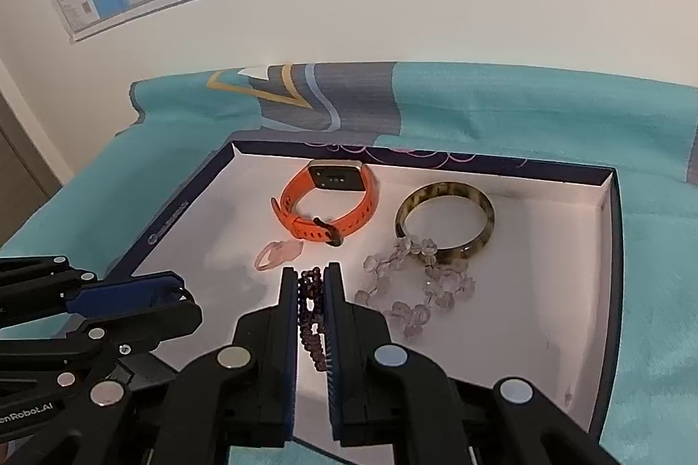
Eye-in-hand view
A horizontal line sweeps up the photo from the bottom edge. Which of the pink charm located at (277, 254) or the orange watch does it touch first? Answer: the pink charm
A horizontal line sweeps up the photo from the bottom edge. Which of the orange watch or the pink charm does it touch first? Answer: the pink charm
